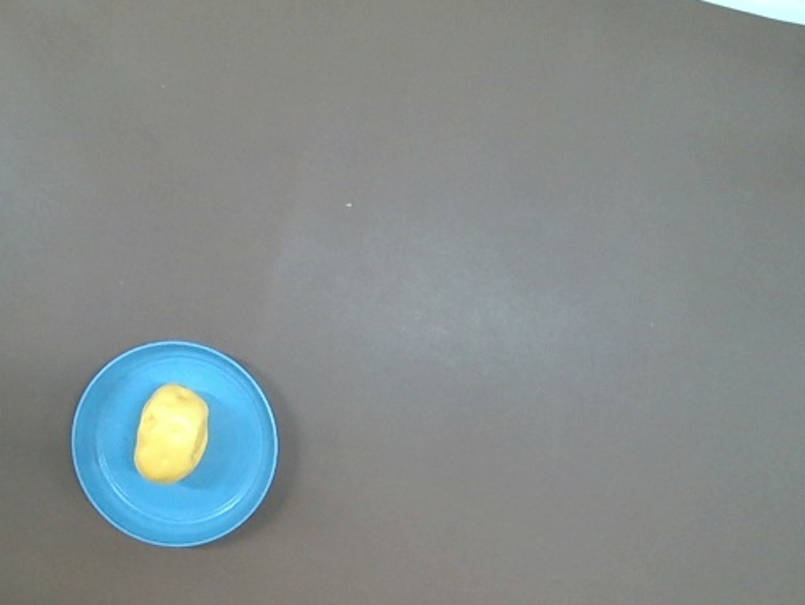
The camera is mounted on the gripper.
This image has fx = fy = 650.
Operator: To pick up the blue plate, how wide is it across? In meters, please. Just the number.
Robot: 0.20
